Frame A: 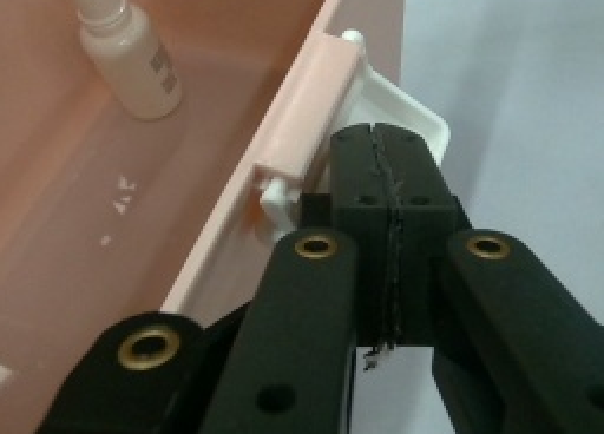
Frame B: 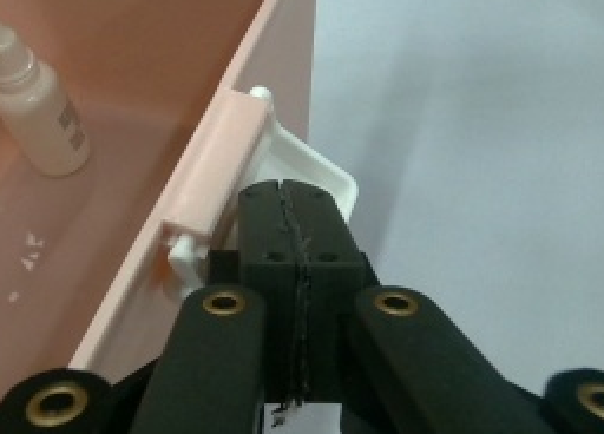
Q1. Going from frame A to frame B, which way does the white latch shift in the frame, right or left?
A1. left

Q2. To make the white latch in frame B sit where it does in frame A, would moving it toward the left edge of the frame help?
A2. no

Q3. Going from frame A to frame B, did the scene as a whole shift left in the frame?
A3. yes

